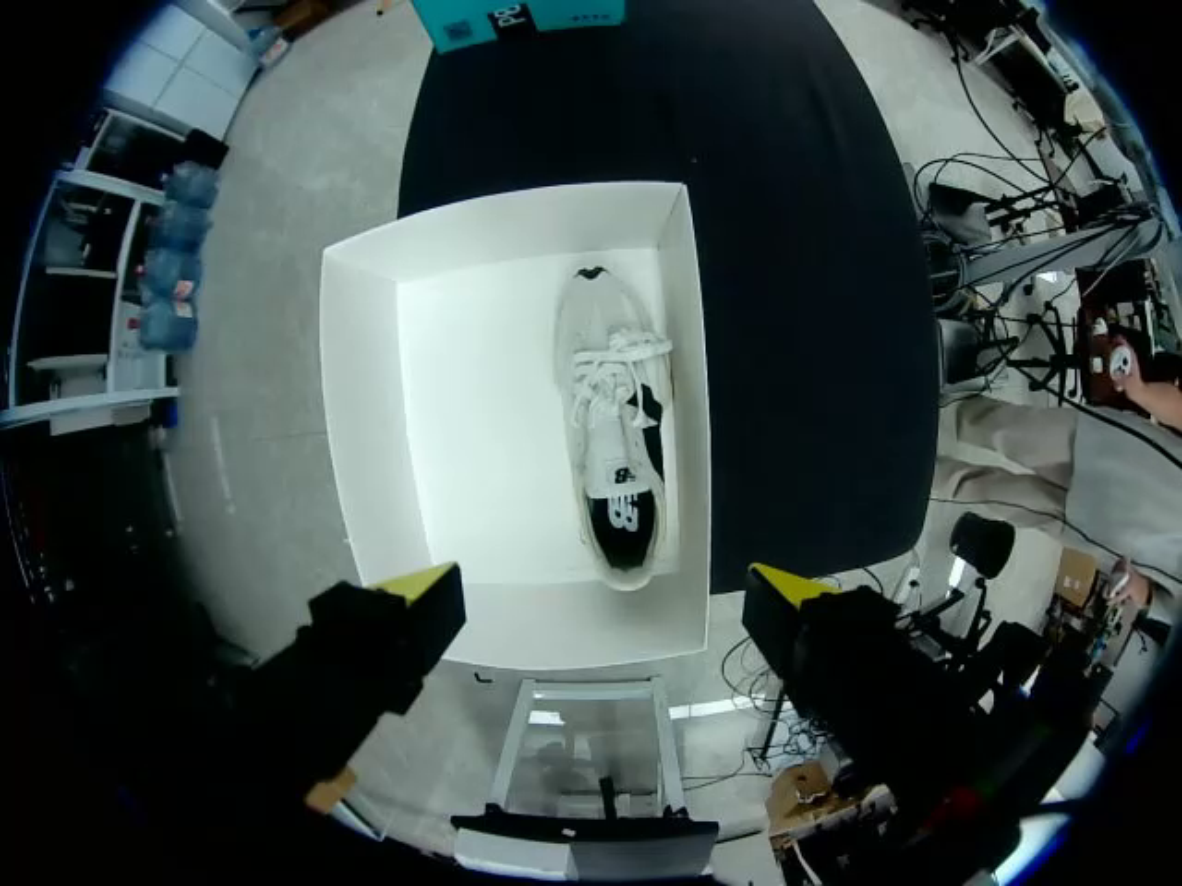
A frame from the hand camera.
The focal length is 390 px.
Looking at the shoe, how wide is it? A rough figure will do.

0.08 meters

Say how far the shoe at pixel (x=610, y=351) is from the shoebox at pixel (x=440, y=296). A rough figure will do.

0.21 meters

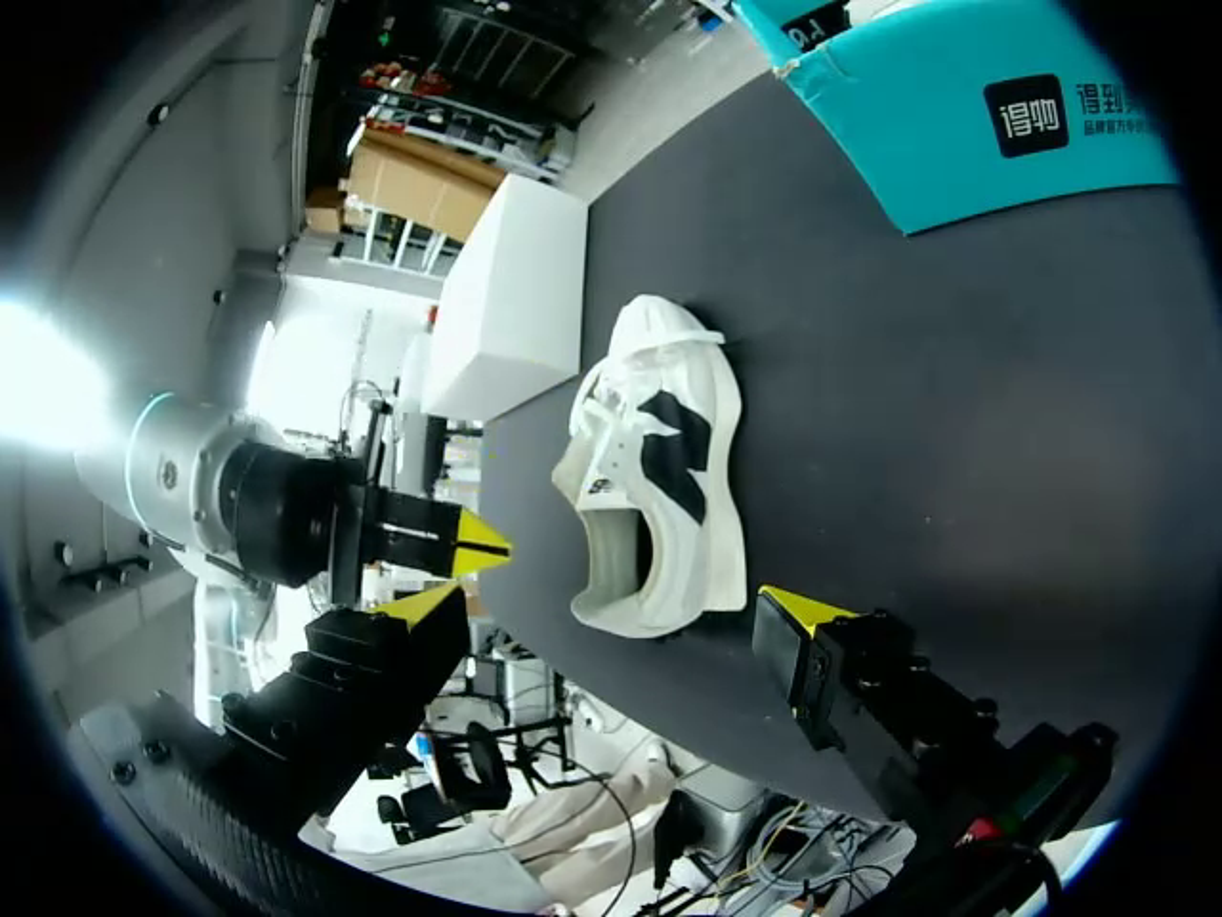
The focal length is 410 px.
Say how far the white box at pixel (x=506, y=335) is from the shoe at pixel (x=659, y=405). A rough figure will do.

0.25 meters

